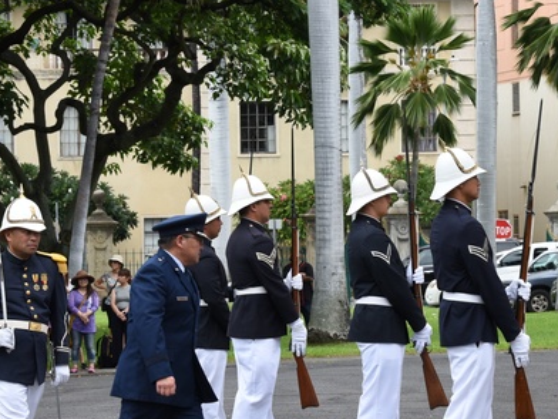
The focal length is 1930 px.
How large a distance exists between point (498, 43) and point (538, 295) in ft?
98.2

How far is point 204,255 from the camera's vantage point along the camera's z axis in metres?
13.4

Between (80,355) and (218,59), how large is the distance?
873cm

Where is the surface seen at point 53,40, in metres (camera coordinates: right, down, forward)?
(-4.41, -3.31, 38.27)

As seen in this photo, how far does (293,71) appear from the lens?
3855cm

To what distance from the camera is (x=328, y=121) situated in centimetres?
3292

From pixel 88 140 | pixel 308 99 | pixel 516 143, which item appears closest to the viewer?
pixel 88 140

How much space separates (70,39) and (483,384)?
27.4 meters

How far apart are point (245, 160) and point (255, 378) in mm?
52975

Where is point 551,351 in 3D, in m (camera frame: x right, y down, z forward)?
(4.41, 2.29, 31.10)

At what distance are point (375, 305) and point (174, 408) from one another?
1.95 metres

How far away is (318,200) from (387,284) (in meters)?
21.5

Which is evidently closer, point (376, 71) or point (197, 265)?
point (197, 265)

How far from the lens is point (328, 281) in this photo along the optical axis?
33593 millimetres

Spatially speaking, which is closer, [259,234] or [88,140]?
[259,234]

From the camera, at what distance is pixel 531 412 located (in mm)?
12001

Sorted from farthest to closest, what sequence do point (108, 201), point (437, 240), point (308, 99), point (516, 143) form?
point (516, 143) > point (108, 201) > point (308, 99) > point (437, 240)

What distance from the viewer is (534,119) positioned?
231ft

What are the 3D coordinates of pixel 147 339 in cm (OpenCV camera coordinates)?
(-71, 70, 1048)

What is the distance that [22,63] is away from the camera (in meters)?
35.9

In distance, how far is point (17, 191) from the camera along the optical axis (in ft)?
176

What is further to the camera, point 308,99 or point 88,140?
point 308,99

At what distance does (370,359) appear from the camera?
1209 centimetres
